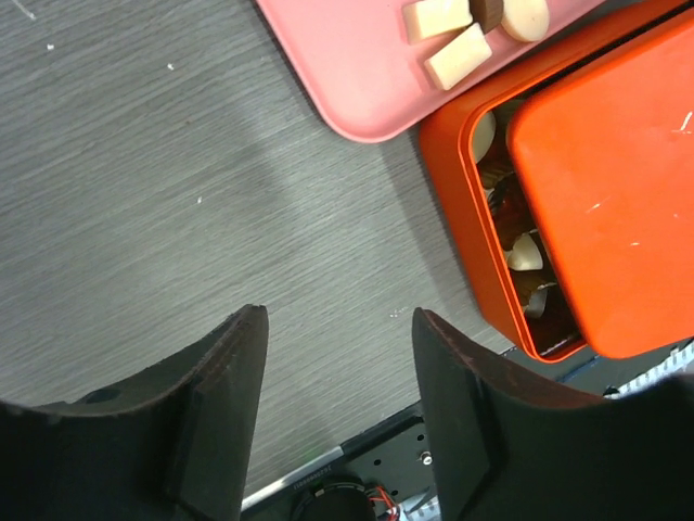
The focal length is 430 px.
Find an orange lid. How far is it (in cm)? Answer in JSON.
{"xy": [601, 143], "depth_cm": 22.9}
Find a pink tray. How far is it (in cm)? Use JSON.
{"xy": [362, 75], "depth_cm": 25.0}
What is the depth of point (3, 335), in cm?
24.5
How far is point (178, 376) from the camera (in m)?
0.08
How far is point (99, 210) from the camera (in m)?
0.24
